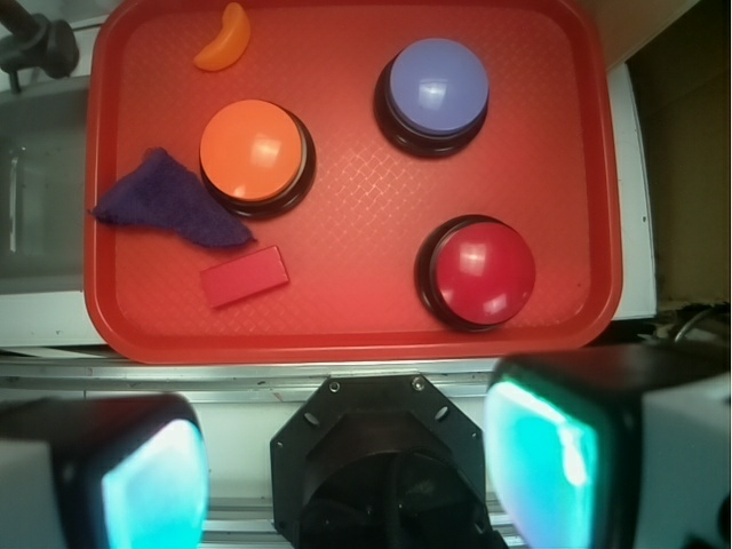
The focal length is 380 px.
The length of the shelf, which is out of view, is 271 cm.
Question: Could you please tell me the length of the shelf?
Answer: The shelf is 271 cm long.

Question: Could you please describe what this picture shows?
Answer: The picture looks down past a robot gripper at a red tray holding three round domed buttons, a dark purple cloth, a red block and a small curved orange object.

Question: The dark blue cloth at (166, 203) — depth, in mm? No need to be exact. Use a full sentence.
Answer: Looking through the camera, the dark blue cloth at (166, 203) is about 281 mm away.

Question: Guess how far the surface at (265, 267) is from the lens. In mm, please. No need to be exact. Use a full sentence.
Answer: The surface at (265, 267) has a depth from the camera of 283 mm.

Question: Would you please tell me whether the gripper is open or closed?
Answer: The gripper is open.

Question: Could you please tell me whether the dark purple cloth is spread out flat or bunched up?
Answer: The dark purple cloth is bunched up.

